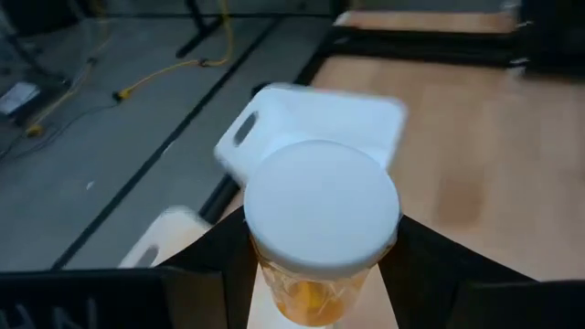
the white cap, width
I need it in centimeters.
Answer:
4.4
